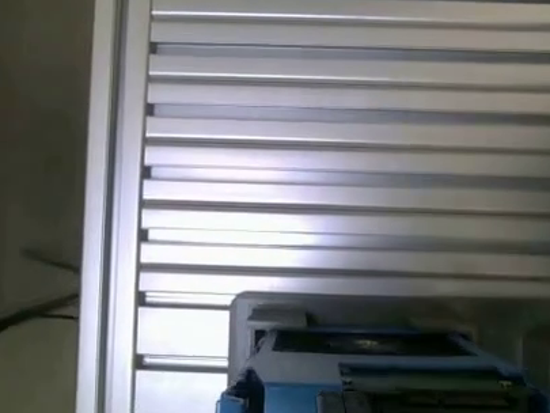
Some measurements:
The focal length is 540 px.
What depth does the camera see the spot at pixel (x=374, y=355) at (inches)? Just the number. 9.7
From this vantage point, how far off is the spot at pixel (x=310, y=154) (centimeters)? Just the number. 33.7
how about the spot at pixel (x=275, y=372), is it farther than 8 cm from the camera yes
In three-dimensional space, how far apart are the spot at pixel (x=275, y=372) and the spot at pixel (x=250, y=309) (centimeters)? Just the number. 13.8
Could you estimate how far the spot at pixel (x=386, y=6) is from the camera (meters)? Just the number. 0.336
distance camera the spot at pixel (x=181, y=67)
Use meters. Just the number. 0.347
